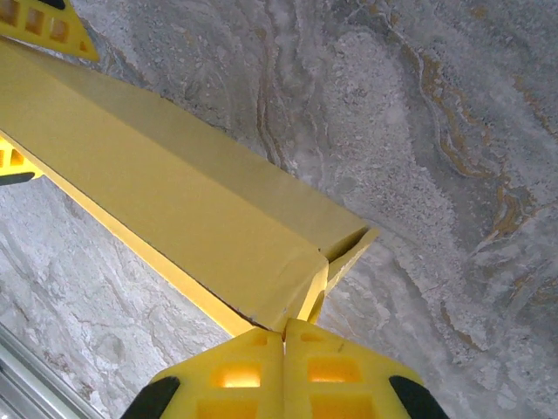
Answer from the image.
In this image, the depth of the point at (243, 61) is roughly 25 cm.
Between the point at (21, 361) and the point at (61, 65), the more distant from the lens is the point at (21, 361).
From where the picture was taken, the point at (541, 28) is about 19 cm away.
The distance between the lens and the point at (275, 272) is 10 cm.
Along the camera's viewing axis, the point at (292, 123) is 25 cm out.
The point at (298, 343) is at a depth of 8 cm.
